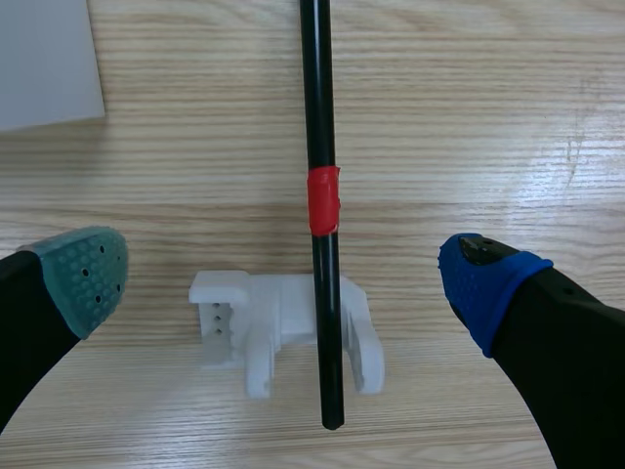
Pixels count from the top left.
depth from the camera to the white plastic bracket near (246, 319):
6.8 in
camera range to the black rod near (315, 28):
5.6 in
